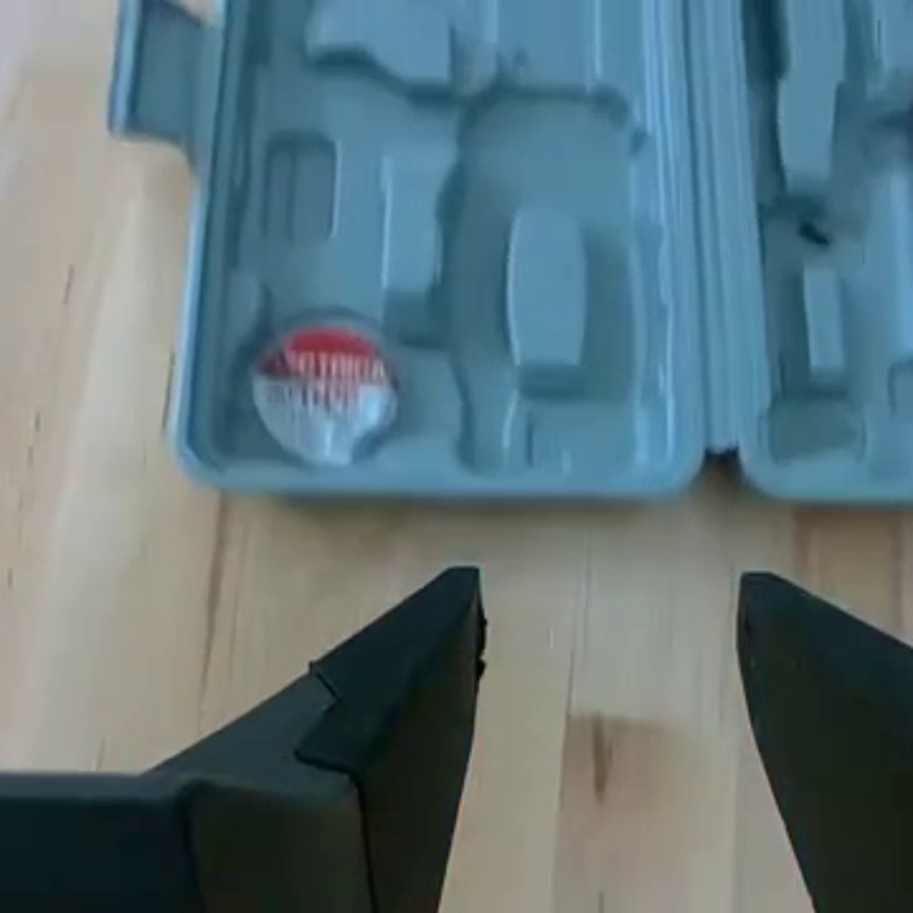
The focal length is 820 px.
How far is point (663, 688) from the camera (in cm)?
20.7
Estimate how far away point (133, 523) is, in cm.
20.5
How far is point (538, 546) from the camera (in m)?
0.212
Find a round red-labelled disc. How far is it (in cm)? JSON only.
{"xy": [323, 396], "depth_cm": 20.8}
